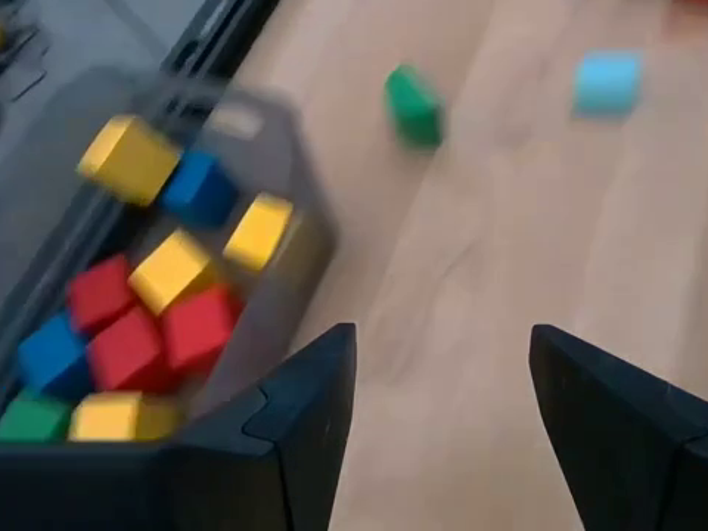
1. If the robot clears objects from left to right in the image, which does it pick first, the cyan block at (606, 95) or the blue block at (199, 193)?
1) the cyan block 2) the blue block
2)
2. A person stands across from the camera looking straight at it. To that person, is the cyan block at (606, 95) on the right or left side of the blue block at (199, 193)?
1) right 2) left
2)
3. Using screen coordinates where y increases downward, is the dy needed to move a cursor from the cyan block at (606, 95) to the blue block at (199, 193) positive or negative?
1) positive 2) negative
1)
